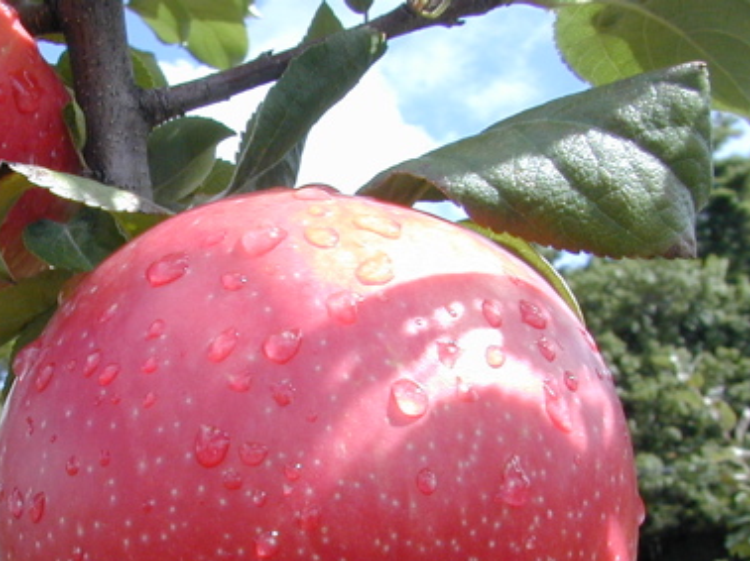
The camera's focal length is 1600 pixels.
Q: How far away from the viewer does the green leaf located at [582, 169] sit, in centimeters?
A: 21.8
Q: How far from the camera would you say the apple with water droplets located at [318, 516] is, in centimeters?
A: 19.2
